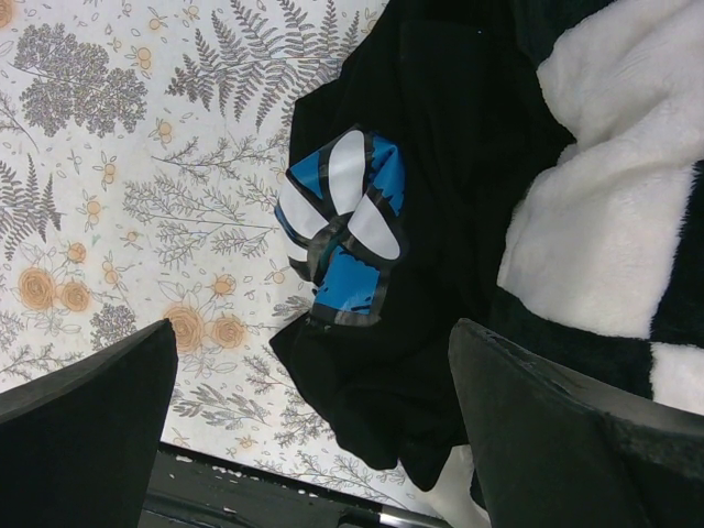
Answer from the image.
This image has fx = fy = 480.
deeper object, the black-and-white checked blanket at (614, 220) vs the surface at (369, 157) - The surface at (369, 157)
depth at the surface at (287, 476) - 397 mm
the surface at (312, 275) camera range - 315 mm
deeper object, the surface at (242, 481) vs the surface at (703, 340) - The surface at (242, 481)
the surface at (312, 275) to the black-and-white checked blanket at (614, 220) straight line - 179 mm
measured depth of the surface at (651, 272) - 186 mm
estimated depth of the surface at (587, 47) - 195 mm
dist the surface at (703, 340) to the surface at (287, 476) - 320 mm
